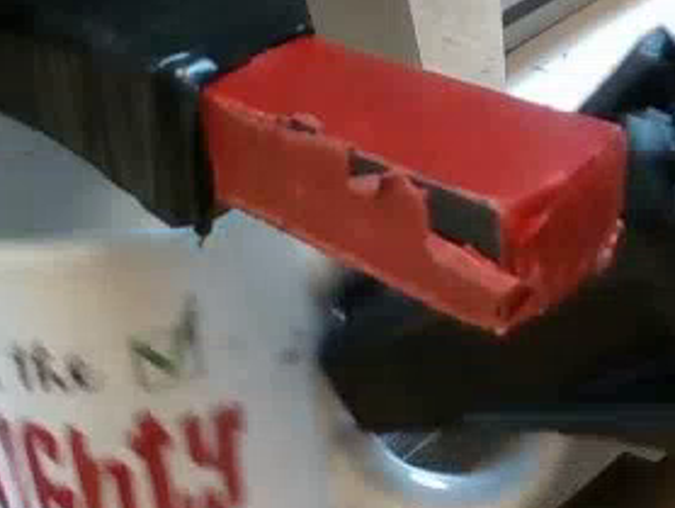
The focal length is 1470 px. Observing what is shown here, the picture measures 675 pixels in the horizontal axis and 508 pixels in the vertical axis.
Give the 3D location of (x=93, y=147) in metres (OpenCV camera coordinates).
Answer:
(-0.031, -0.014, 0.187)

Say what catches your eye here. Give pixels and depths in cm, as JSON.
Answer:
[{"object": "white mug", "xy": [117, 453], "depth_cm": 25.7}]

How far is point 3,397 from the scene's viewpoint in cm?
25.4

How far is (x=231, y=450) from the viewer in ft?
0.864

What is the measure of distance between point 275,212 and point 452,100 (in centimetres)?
2.4

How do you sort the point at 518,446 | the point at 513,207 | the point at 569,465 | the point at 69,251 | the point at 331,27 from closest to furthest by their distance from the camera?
the point at 513,207
the point at 69,251
the point at 518,446
the point at 569,465
the point at 331,27

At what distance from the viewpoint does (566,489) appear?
1.178ft

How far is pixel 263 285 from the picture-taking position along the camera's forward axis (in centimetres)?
25.1

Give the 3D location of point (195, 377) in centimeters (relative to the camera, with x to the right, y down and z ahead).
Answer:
(-2.4, 2.1, 25.2)

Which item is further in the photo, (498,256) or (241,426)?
(241,426)

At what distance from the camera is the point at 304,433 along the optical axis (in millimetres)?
274

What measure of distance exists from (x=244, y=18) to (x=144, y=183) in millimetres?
23

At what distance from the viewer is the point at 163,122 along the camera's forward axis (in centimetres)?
17.4

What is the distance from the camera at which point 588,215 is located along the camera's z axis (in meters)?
0.151

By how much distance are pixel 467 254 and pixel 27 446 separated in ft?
0.440

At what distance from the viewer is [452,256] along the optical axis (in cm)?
15.0

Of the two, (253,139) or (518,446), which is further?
(518,446)

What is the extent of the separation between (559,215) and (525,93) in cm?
45.0
